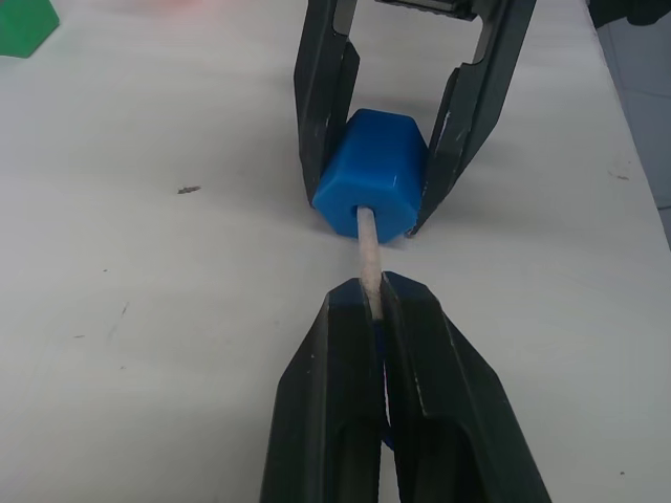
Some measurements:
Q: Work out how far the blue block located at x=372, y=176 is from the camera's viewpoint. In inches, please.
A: 4.5 inches
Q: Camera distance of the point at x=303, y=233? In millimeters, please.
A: 144 millimeters
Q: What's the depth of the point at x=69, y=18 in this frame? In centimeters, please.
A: 23.3 centimeters
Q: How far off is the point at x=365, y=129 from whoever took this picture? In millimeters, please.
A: 127 millimeters
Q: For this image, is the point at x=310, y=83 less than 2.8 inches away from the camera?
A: no
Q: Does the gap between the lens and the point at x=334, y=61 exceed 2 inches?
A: yes
